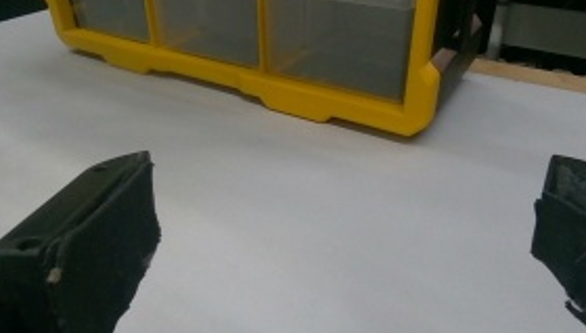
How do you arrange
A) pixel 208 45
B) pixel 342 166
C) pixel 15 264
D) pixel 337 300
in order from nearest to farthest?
1. pixel 15 264
2. pixel 337 300
3. pixel 342 166
4. pixel 208 45

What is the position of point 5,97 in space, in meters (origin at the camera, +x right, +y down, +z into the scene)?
(-0.248, -0.060, 0.391)

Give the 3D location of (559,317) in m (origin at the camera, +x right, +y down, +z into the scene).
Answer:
(0.114, 0.065, 0.194)

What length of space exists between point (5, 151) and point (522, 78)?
424 millimetres

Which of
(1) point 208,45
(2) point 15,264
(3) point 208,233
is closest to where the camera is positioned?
(2) point 15,264

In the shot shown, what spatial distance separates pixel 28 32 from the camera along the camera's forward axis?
21.26 inches

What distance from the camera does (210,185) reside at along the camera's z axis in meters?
0.28

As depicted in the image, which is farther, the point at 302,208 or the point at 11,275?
the point at 302,208

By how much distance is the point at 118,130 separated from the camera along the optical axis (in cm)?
33.9

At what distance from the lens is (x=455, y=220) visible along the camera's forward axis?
0.25m

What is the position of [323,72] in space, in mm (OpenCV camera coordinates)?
(22, -69, 331)

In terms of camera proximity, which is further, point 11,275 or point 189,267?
point 189,267

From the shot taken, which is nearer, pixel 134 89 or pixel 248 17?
pixel 248 17

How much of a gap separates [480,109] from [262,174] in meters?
0.19

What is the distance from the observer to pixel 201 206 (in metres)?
0.26

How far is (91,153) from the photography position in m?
0.31

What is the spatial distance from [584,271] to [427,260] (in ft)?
0.52

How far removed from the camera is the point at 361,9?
29.0cm

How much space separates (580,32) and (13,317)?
5.861 feet

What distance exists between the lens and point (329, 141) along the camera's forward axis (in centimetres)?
31.9

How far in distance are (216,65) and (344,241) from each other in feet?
0.68

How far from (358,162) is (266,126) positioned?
7.9 cm

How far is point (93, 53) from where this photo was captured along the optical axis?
0.48 m
